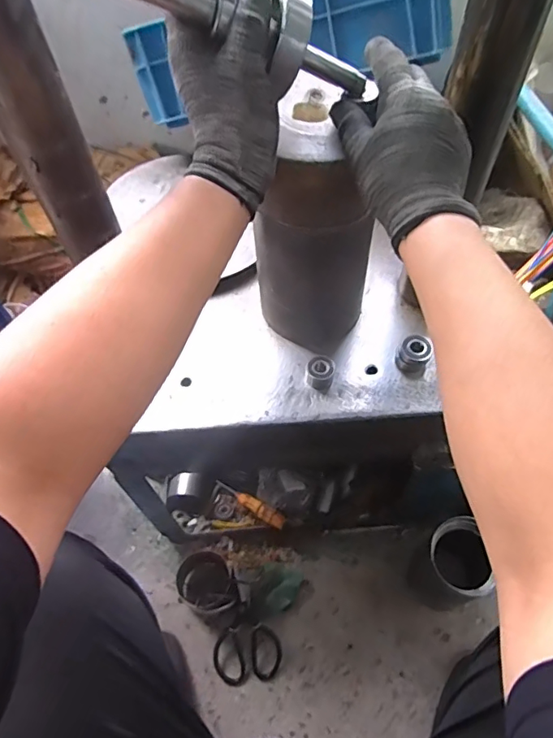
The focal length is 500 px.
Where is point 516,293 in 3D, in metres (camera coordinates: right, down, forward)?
(0.154, -0.047, 0.312)

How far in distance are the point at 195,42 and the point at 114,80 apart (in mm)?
804

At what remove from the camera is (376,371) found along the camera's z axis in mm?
618

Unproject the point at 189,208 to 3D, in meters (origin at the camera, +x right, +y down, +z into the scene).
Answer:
(-0.057, -0.108, 0.358)

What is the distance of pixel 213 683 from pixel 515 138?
42.67 inches

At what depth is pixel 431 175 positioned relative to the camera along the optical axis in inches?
14.79

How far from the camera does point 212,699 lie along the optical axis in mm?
809

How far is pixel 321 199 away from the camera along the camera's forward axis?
18.08 inches

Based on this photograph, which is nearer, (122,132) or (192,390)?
(192,390)

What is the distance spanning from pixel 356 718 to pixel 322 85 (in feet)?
2.946

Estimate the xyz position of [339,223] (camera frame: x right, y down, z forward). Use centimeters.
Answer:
(6.3, -13.7, 48.6)

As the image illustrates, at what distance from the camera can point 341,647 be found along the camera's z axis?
84.3 cm

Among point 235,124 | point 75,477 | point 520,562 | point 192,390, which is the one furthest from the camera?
point 192,390

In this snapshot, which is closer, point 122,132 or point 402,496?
point 402,496

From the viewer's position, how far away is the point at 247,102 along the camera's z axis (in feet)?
1.201

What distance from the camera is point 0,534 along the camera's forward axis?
0.256 m

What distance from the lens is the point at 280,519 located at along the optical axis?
0.905 metres

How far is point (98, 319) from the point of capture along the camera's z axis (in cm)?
30.9

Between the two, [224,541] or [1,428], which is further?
[224,541]

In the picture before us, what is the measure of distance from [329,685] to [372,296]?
64.7 cm

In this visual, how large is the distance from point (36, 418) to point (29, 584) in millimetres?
87

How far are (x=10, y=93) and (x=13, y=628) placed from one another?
15.62 inches

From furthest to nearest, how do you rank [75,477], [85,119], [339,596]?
1. [85,119]
2. [339,596]
3. [75,477]
